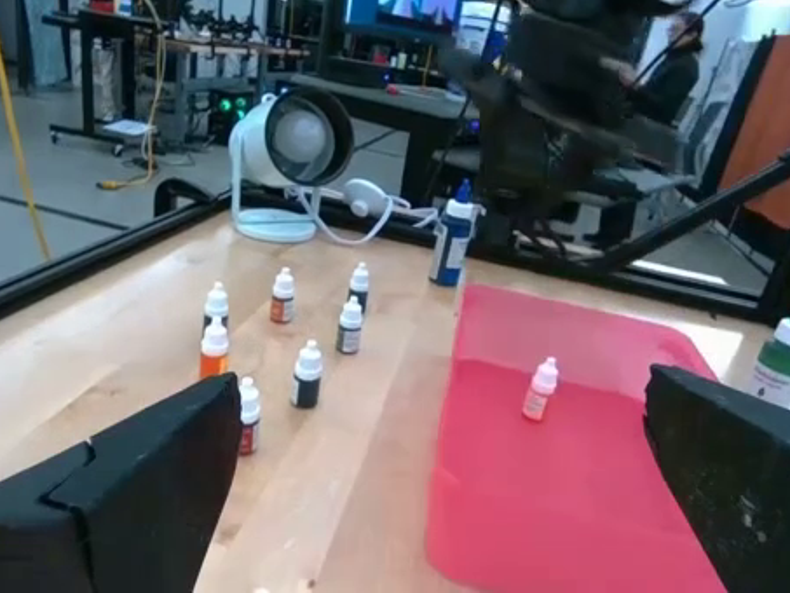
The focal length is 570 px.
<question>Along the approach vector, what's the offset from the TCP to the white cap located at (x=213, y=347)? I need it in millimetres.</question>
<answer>238 mm</answer>
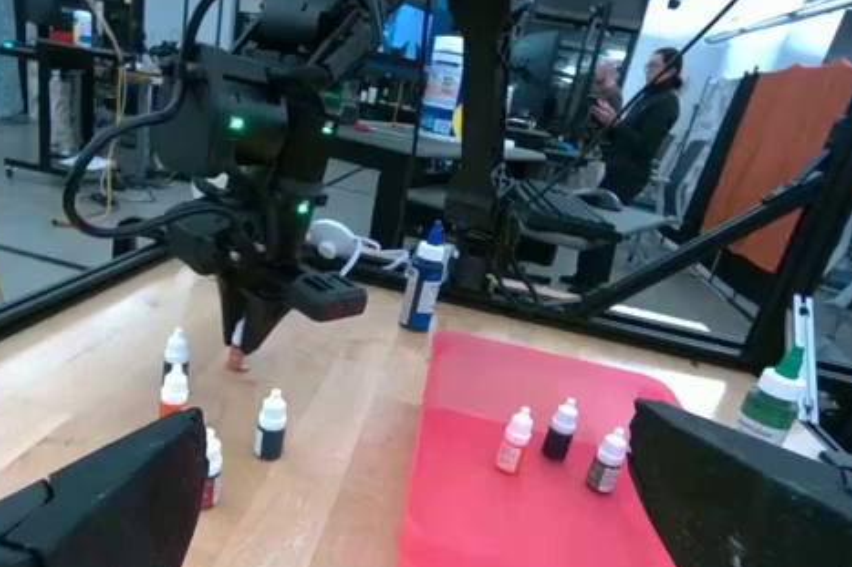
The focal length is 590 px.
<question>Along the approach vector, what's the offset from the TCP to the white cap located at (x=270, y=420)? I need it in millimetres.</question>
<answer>236 mm</answer>
